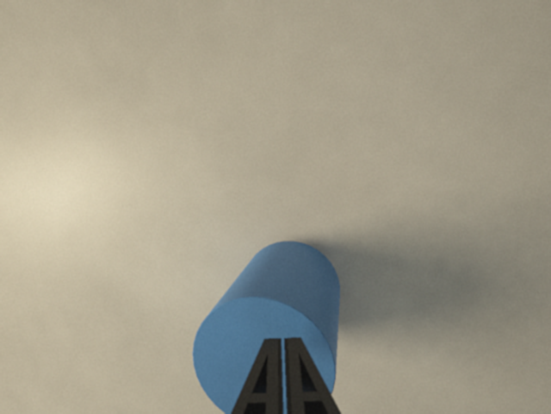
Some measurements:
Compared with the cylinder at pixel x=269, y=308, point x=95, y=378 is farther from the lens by 112 mm.
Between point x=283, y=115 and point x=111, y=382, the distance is 203 mm.
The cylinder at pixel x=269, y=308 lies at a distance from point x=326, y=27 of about 130 mm.
